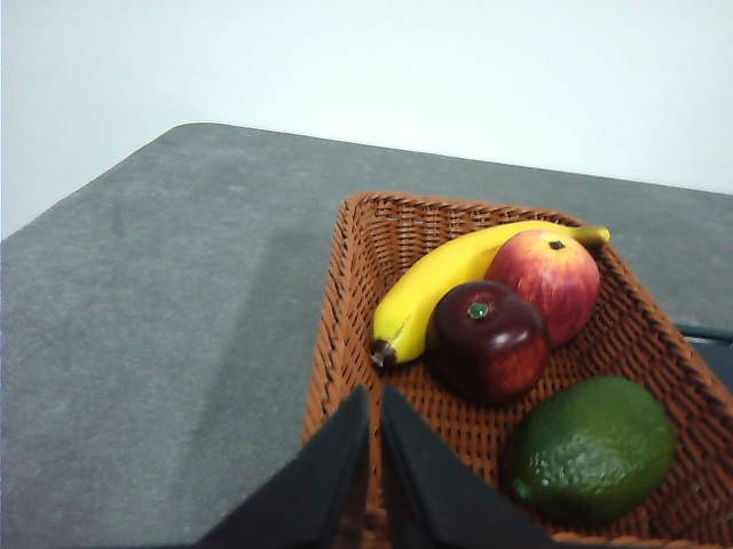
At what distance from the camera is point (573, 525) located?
22.5cm

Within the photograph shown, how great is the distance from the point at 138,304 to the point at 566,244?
0.282 m

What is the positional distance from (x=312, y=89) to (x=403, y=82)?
0.121 m

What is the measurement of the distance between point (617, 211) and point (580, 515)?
490 millimetres

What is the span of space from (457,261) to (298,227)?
187 millimetres

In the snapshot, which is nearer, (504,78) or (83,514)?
(83,514)

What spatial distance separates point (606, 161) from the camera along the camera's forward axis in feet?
2.400

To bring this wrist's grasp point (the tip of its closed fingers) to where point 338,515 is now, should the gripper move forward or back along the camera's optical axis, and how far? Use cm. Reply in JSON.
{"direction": "back", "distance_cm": 4.2}

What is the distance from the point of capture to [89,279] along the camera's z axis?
364 millimetres

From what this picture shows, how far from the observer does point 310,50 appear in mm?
662

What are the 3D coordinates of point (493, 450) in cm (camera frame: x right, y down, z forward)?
(6.0, 9.0, 26.7)

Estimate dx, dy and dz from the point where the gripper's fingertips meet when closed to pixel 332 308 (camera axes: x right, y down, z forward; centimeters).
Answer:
(-2.3, -1.2, 14.6)

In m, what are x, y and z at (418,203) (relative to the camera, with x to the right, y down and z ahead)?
(0.034, -0.056, 0.404)

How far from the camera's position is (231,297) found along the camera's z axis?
36.7 cm

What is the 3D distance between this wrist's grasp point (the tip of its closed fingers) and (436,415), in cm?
17.0

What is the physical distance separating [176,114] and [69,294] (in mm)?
428

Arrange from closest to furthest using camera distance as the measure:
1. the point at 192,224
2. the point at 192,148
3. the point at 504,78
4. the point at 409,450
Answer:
1. the point at 409,450
2. the point at 192,224
3. the point at 192,148
4. the point at 504,78

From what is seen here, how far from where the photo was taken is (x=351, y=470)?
91 mm

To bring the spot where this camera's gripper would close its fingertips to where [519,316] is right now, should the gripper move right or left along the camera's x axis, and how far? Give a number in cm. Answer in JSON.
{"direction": "right", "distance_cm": 7.3}

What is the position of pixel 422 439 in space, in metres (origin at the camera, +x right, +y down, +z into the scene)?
(0.008, 0.030, 0.094)

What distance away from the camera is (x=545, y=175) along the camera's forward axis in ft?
2.326

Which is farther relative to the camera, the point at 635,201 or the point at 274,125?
the point at 274,125

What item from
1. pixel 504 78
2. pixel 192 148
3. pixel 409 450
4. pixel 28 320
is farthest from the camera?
pixel 504 78

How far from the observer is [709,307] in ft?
1.469

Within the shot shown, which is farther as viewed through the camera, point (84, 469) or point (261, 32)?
point (261, 32)

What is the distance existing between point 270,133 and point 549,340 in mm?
551

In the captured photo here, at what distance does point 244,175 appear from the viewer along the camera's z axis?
0.570 m
